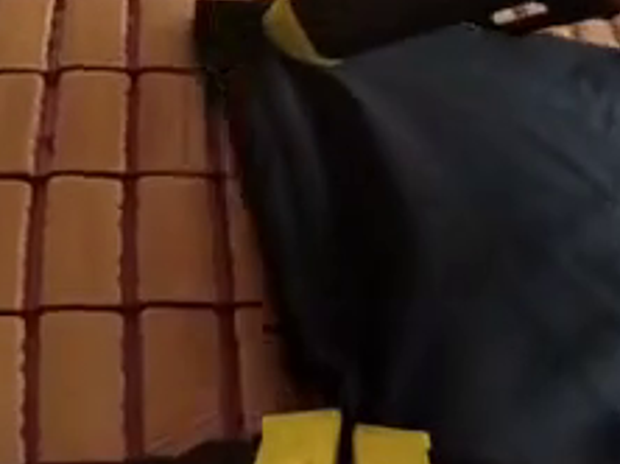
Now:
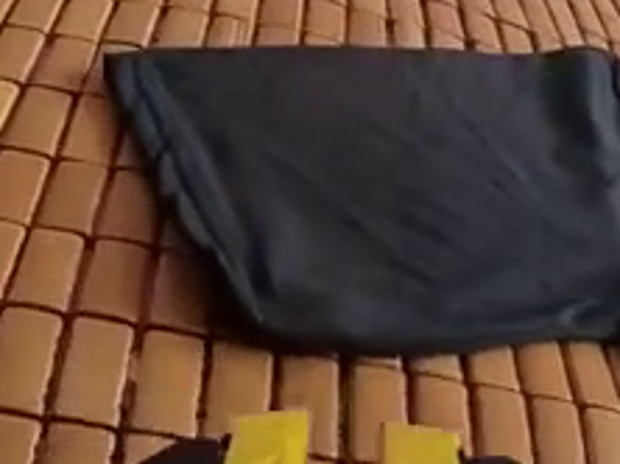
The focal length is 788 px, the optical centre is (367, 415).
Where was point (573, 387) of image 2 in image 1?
out of view
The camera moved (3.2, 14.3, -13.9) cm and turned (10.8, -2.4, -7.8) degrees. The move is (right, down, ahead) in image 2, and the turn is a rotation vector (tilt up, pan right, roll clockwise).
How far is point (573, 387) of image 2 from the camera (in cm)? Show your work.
Same point in image 1: out of view, so can't triangulate
Depth by eye ≈ 35.1 cm
